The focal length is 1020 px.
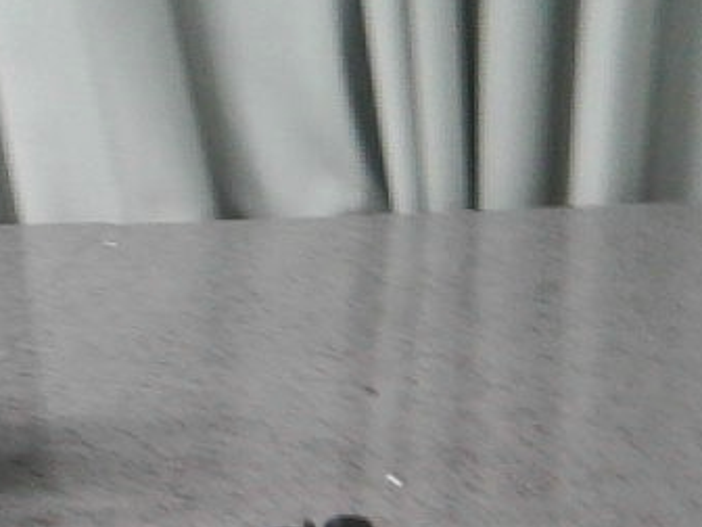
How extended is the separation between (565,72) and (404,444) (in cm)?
36.2

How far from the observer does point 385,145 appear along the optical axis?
2.177ft

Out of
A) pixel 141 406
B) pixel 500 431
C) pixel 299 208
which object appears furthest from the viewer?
pixel 299 208

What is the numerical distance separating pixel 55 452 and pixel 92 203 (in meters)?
0.32

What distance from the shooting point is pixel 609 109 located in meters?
0.64

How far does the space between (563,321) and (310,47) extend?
0.27m

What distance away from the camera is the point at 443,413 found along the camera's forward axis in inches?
15.54

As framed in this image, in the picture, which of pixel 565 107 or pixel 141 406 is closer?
pixel 141 406

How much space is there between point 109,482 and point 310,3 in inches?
14.92

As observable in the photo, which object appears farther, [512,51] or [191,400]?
[512,51]

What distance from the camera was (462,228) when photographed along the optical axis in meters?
0.62

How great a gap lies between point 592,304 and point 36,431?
0.26 meters

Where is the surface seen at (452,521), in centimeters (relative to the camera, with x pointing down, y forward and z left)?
(8.2, 32.4, -3.2)

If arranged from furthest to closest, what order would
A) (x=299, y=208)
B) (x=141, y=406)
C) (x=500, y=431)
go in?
(x=299, y=208)
(x=141, y=406)
(x=500, y=431)

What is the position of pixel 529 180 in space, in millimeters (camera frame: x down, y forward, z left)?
(-53, 668, -115)

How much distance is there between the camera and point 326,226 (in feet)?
2.08

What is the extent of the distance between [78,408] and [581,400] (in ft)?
0.66

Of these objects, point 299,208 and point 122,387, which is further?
point 299,208

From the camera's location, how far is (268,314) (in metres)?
0.50

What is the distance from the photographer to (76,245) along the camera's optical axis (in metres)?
0.62

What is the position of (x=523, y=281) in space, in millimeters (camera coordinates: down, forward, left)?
(9, 528, -88)

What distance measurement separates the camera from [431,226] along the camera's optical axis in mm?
623

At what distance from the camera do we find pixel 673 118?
2.200 ft
